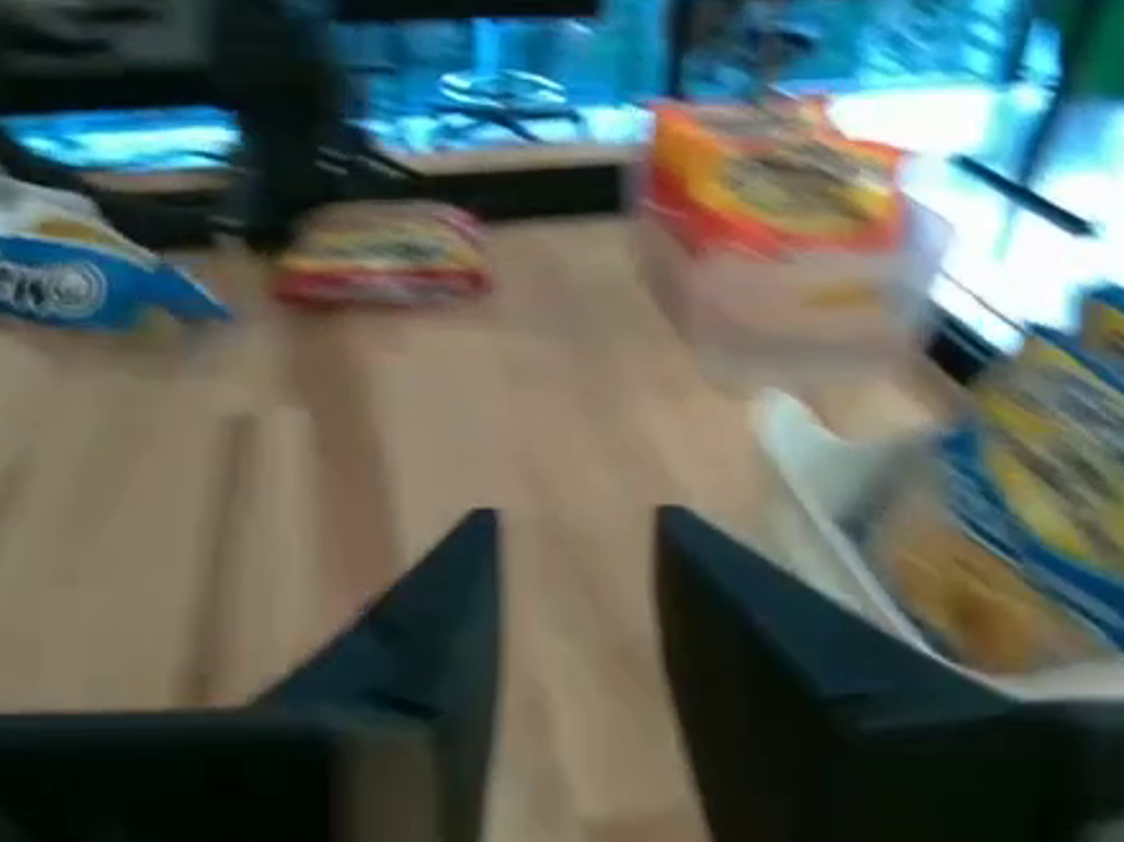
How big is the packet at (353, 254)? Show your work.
Physical size ≈ 12.4 cm
Opposite edges: (285, 254), (480, 254)
Size in the image = 480 - 285 = 195 px
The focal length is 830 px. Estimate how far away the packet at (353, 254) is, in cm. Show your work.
Distance = focal length * physical size / size in the image = 830 * 12.4 / 195 = 52.8 cm
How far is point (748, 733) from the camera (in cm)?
7.4
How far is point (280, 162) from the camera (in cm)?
59.0
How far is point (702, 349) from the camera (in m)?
0.47
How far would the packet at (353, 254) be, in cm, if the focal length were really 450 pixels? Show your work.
Distance = focal length * physical size / size in the image = 450 * 12.4 / 195 = 28.6 cm
